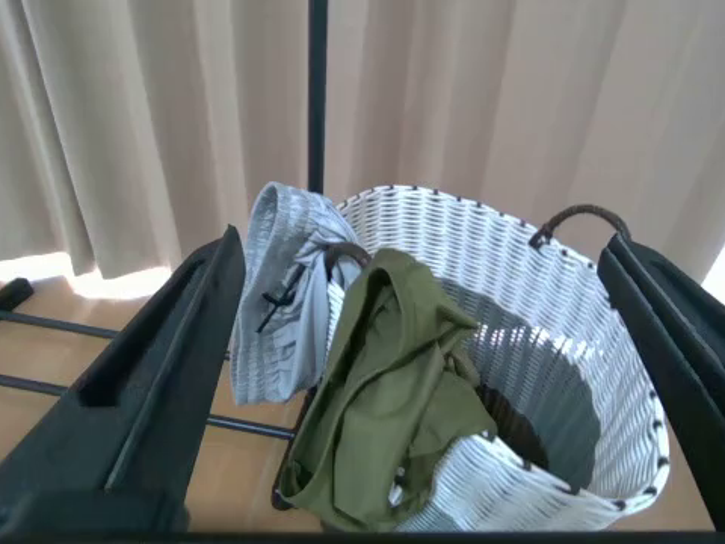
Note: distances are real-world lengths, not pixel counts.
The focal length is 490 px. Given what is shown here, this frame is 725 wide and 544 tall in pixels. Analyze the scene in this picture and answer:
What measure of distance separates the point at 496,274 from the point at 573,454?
0.807ft

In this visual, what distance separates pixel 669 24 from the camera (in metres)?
0.733

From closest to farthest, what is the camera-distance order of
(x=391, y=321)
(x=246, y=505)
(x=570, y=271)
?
(x=391, y=321) → (x=570, y=271) → (x=246, y=505)

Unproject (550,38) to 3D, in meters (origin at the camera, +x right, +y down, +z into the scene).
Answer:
(0.300, -0.370, 0.766)

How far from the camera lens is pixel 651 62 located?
76.4cm

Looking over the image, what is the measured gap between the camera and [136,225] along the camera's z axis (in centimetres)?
105.6

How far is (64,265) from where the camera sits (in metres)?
1.117

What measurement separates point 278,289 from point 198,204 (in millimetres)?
615

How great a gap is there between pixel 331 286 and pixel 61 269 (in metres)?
0.917

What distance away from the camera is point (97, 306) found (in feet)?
3.434

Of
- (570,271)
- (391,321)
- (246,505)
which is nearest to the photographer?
(391,321)

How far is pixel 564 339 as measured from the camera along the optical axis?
601mm

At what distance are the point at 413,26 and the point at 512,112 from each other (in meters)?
0.220

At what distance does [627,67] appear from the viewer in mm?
773

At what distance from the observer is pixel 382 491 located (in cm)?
36.4

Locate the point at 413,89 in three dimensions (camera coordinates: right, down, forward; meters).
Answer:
(0.088, -0.308, 0.835)

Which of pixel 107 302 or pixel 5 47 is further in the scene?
pixel 107 302

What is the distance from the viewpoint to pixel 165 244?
107.3 cm

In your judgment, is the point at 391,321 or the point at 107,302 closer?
the point at 391,321

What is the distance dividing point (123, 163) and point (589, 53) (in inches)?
33.76

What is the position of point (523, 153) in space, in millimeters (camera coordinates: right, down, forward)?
(292, -213, 875)

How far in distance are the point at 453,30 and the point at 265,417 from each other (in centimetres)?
70.7
